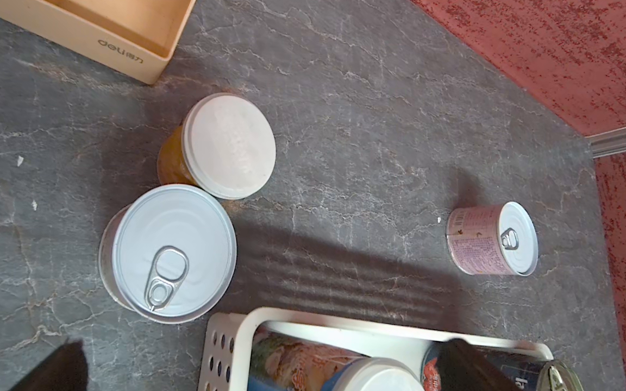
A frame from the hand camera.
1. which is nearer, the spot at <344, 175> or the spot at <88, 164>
the spot at <88, 164>
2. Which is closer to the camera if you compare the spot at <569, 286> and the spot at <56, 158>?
the spot at <56, 158>
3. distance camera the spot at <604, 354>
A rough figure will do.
26 inches
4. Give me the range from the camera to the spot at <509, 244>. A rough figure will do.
17 inches
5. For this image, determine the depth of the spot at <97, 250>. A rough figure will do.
9 inches
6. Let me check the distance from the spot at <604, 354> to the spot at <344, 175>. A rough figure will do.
22 inches
